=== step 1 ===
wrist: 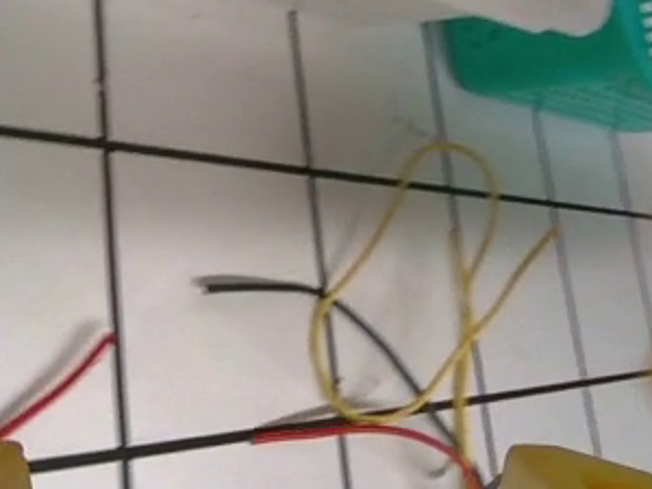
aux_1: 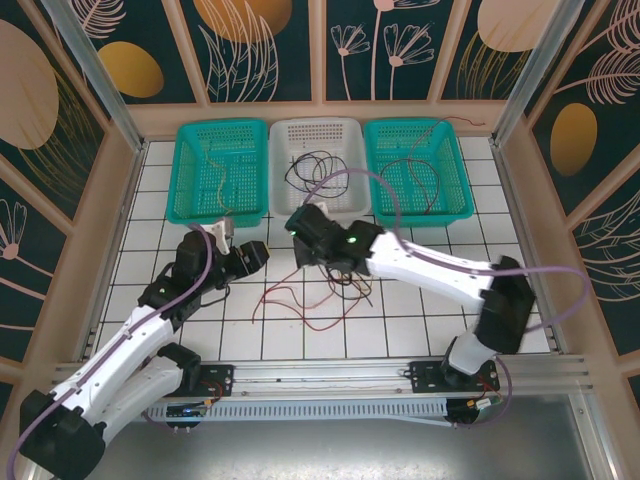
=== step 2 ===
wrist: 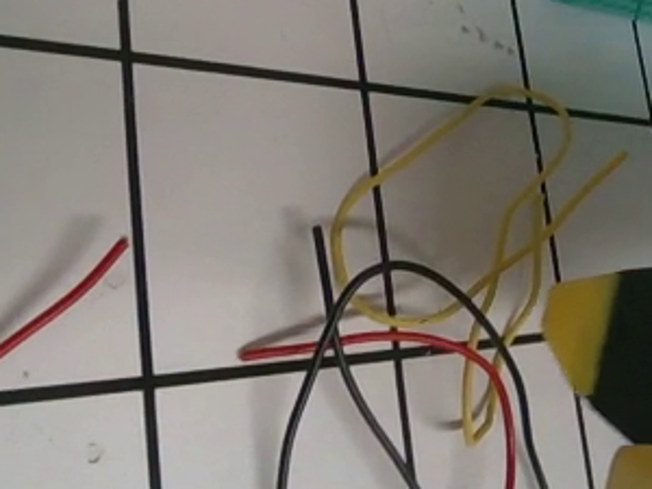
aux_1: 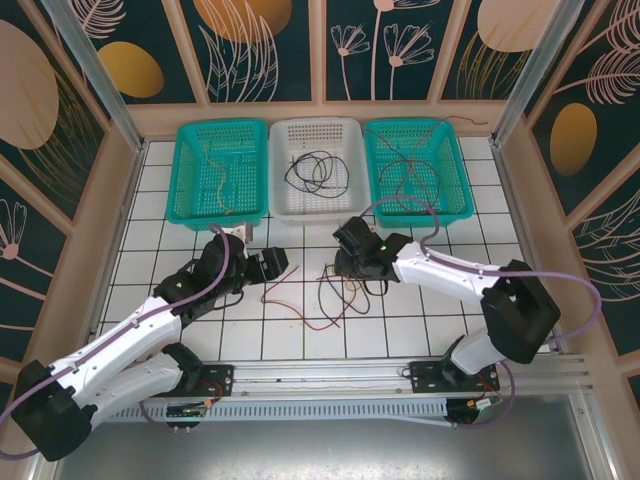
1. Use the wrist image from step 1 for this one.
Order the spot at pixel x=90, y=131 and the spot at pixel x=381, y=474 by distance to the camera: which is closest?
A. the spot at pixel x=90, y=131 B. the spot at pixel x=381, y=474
A
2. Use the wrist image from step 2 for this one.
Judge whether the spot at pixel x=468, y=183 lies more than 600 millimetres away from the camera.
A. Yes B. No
B
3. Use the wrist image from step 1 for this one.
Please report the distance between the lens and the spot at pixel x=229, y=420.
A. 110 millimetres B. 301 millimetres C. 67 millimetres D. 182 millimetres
B
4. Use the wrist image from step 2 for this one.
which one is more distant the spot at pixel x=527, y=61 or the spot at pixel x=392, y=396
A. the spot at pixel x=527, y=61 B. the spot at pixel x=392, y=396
A
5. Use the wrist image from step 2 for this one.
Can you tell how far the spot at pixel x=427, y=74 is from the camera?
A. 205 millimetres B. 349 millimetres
B
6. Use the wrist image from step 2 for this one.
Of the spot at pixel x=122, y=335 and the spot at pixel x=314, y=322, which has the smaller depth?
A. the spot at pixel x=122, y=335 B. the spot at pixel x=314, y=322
A
